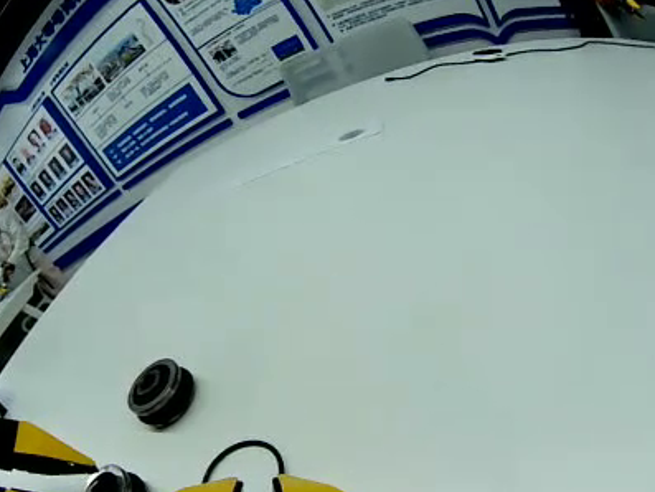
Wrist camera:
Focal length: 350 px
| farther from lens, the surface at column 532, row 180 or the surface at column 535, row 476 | the surface at column 532, row 180 |
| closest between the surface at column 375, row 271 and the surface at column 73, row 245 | the surface at column 375, row 271 |
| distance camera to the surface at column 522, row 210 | 201 mm |
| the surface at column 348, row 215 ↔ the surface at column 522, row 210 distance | 138 mm |
